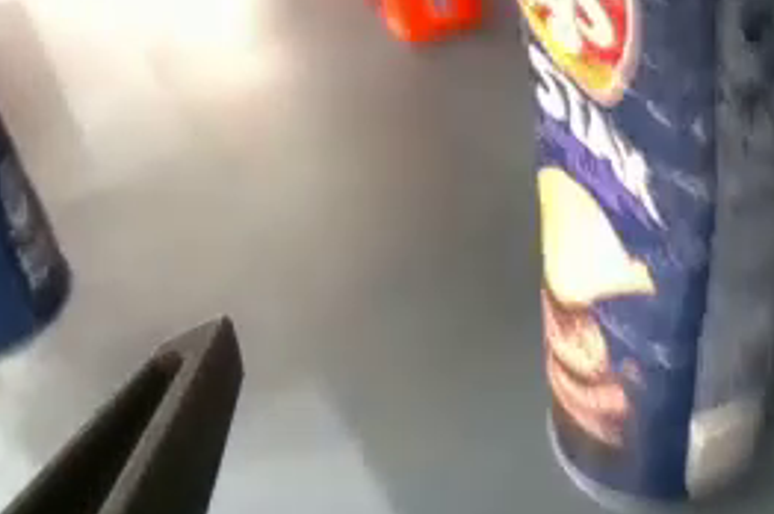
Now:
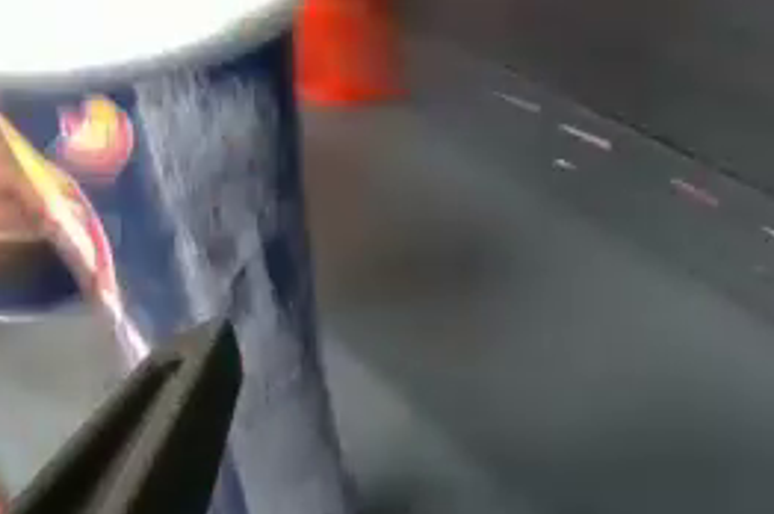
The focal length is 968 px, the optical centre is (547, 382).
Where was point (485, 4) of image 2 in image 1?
out of view
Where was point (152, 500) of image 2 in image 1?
on the gripper
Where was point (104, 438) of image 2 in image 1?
on the gripper
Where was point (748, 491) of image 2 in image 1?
out of view
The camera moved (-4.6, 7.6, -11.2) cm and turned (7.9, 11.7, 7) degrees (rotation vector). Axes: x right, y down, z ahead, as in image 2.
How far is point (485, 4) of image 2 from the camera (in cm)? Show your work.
Match in image 1: out of view, so can't triangulate
Depth by eye: about 50.3 cm
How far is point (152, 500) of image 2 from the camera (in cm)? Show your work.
Match in image 1: it moves with the camera, so can't triangulate
Depth by eye: about 9.6 cm
